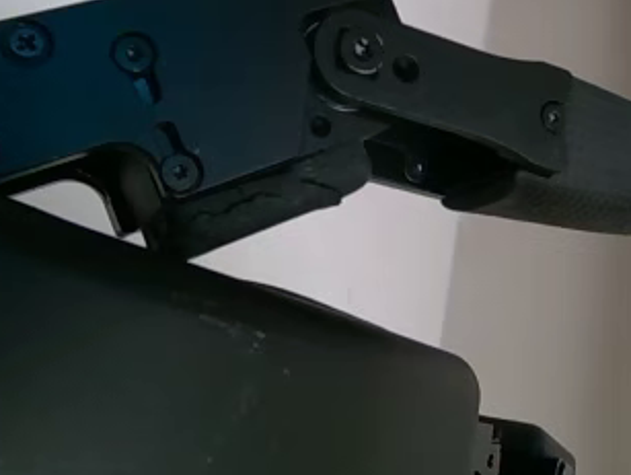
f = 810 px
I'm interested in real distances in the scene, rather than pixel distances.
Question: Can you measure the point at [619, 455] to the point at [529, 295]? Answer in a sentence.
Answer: A string stretched from the point at [619, 455] to the point at [529, 295] would measure 15.2 cm.

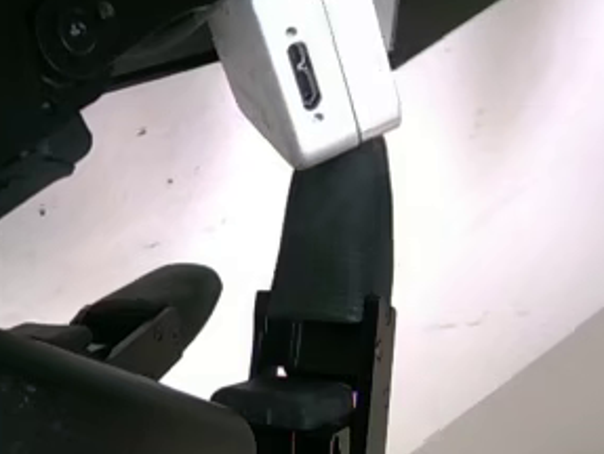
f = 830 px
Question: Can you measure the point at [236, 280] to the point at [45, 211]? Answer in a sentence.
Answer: A string stretched from the point at [236, 280] to the point at [45, 211] would measure 12.7 cm.

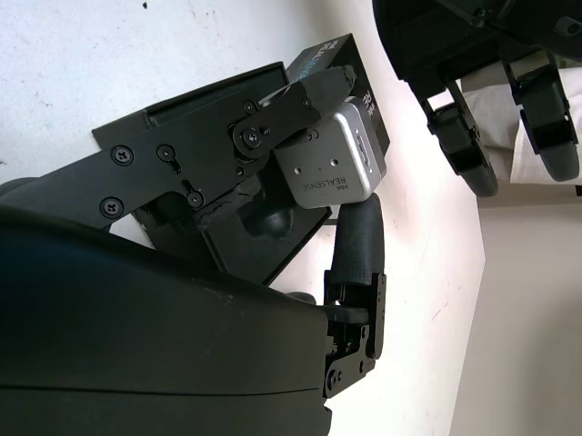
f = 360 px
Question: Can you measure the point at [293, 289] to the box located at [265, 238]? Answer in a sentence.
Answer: A string stretched from the point at [293, 289] to the box located at [265, 238] would measure 9.1 cm.

